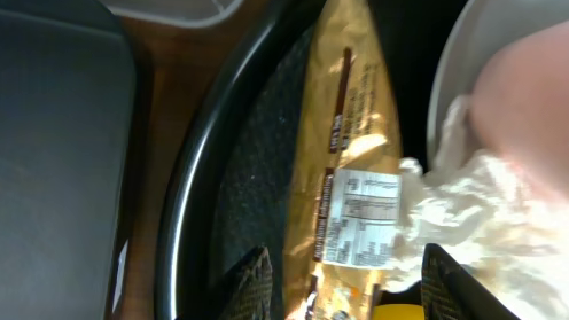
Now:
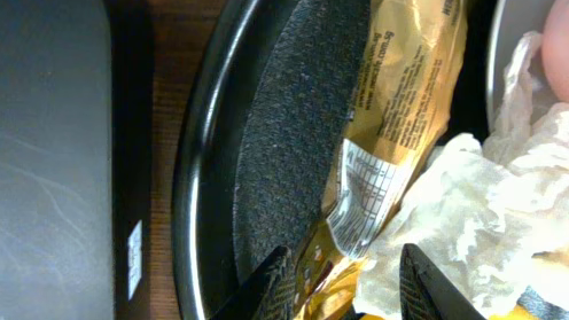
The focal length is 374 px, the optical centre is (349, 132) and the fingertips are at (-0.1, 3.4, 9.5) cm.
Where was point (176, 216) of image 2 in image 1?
[164, 226]
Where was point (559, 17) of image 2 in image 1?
[482, 86]
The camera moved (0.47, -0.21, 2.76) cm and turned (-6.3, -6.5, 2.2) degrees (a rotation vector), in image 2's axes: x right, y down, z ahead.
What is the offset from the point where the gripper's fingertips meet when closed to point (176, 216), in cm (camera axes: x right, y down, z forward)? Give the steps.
In image 1: (164, 226)
Lens distortion: small
Corrected for the turn = (164, 226) rotated by (6.3, 6.5, -2.2) degrees = (220, 186)
Disparity in x = 220 - 176 = 44 px
Pixels from centre = 220 - 349 = -129 px
Depth = (focal length * move right - pixels from centre * move ahead) / disparity = (374 * 0.47 - (-129) * 2.76) / 44 = (175.78 - (-356.04)) / 44 = 531.82 / 44 = 12.1 cm
Right of the camera = (x - centre x) * depth / focal length = (176 - 349) * 12.1 / 374 = -5.6 cm
Down from the camera = (y - centre y) * depth / focal length = (216 - 132) * 12.1 / 374 = 2.7 cm
Offset = (right, down, depth) - fingertips = (-5.6, 2.7, 12.1) - (-0.1, 3.4, 9.5) = (-5.5, -0.7, 2.6) cm
If I closed now, would that point be between the fingertips? no
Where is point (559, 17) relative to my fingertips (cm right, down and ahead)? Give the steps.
In image 1: (482, 86)
Lens distortion: small, but there's too little parallax to triangulate reliably
Depth: about 11.5 cm
Right of the camera = (x - centre x) * depth / focal length = (559 - 349) * 11.5 / 374 = 6.5 cm
Down from the camera = (y - centre y) * depth / focal length = (17 - 132) * 11.5 / 374 = -3.5 cm
Offset = (right, down, depth) - fingertips = (6.5, -3.5, 11.5) - (-0.1, 3.4, 9.5) = (6.6, -6.9, 2.0) cm
If I closed now, would that point be between the fingertips? no
